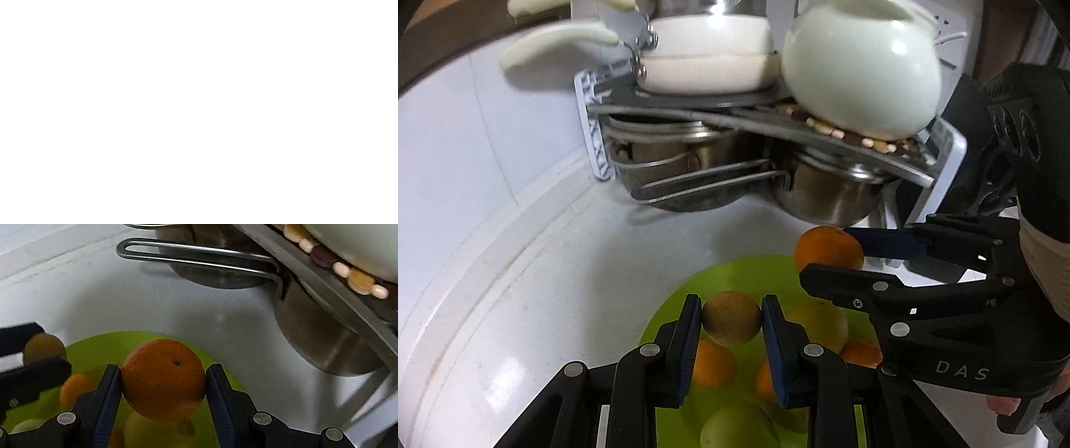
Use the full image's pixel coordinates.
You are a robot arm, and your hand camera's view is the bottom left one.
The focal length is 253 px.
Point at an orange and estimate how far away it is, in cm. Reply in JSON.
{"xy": [163, 379], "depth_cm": 10.5}
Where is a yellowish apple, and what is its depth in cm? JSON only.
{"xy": [160, 443], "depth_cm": 13.9}
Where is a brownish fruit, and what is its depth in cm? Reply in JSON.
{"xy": [42, 346], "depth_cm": 13.4}
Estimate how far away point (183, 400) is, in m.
0.10
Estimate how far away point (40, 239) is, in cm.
35.8
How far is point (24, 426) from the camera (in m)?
0.15
